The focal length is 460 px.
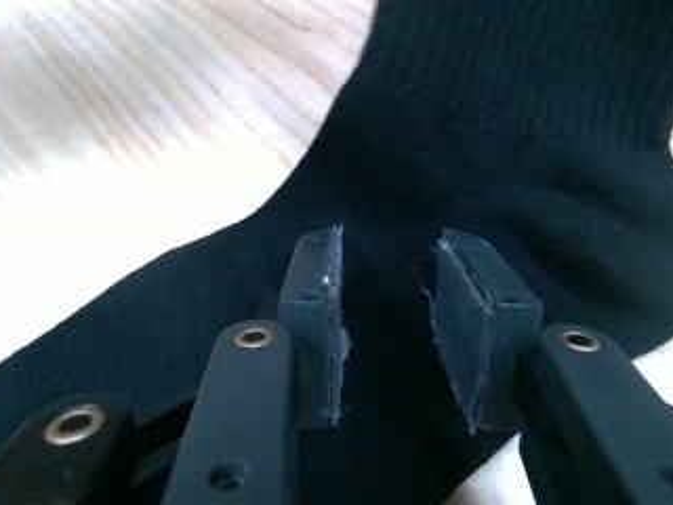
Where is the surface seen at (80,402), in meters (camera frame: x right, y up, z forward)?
(-0.035, -0.020, 0.063)

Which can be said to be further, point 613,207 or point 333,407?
point 613,207

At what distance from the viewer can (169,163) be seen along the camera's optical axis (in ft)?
0.47

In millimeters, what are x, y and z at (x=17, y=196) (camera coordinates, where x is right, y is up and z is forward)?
(-97, 17, 142)

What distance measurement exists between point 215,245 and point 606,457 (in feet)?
0.29

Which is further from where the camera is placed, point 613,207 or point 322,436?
point 613,207

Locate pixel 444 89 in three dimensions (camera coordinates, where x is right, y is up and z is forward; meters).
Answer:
(0.032, 0.048, 0.133)

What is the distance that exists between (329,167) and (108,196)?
68mm

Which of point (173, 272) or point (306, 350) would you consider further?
point (173, 272)

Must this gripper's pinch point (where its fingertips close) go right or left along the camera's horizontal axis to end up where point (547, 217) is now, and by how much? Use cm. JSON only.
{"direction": "right", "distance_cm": 3.8}

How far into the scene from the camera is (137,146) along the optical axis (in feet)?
0.49

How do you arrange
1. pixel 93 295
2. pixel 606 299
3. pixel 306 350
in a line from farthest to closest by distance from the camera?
pixel 93 295
pixel 606 299
pixel 306 350

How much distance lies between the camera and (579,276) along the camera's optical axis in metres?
0.10

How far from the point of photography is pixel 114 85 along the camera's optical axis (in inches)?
6.45

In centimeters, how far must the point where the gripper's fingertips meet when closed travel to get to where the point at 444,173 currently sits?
3.3

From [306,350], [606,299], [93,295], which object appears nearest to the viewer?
[306,350]

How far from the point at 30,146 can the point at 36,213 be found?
0.096ft

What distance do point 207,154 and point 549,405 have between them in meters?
0.12

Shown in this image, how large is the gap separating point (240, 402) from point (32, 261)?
0.10 metres

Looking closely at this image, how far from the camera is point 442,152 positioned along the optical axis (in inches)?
4.91

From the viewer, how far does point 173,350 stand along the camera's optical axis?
0.323 feet

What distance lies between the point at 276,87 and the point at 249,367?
11.8cm

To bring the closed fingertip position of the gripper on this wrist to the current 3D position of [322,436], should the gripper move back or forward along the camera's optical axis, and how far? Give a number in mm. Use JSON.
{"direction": "back", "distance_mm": 26}

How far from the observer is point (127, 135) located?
151 millimetres

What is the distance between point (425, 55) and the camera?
0.13m

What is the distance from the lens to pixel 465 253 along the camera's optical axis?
86mm

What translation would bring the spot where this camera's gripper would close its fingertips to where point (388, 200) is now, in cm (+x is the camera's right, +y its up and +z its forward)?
(0.1, 2.0, 0.6)
